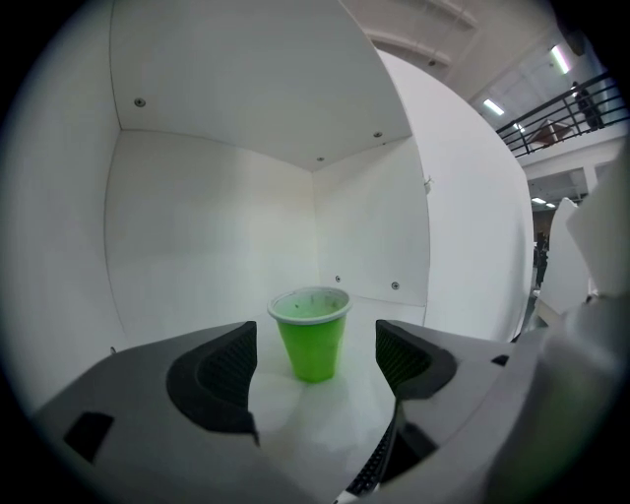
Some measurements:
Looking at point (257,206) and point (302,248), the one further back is point (302,248).
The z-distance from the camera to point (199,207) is 17.8 centimeters.
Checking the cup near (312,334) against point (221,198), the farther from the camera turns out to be point (221,198).
